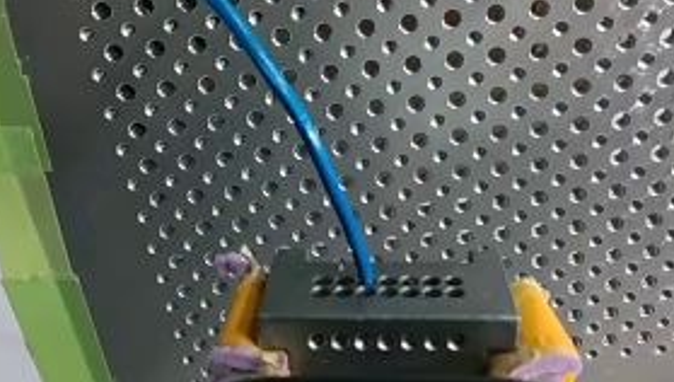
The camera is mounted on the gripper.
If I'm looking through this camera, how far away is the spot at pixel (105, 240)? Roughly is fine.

about 16 inches

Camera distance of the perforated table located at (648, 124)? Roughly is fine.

about 14 inches

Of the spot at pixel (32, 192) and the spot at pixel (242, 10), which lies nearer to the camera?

the spot at pixel (242, 10)

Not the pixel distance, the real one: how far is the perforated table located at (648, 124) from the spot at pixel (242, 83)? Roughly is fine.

about 8 inches

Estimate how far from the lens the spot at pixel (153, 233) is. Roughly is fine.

about 16 inches

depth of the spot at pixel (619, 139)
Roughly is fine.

about 14 inches

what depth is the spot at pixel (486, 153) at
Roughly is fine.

about 14 inches

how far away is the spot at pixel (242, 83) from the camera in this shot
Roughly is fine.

about 14 inches

